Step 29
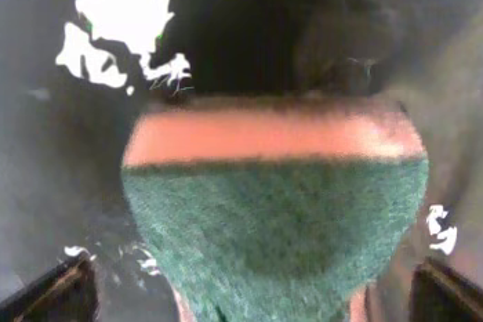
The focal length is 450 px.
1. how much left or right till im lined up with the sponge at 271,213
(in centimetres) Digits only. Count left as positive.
-0.3
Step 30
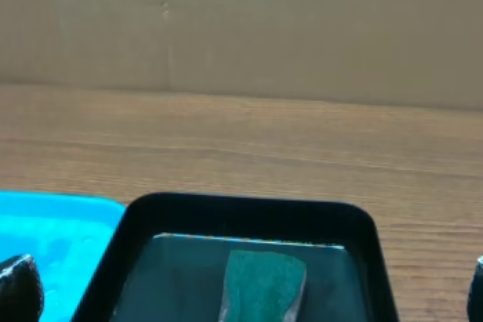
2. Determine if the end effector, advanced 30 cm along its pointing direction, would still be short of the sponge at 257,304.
No.
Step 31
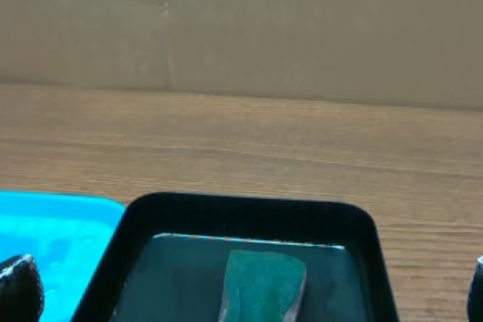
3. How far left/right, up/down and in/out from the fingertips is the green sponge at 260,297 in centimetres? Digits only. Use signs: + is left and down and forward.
-0.4, 14.8, 13.5
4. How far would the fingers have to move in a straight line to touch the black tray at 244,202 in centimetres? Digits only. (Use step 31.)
25.8
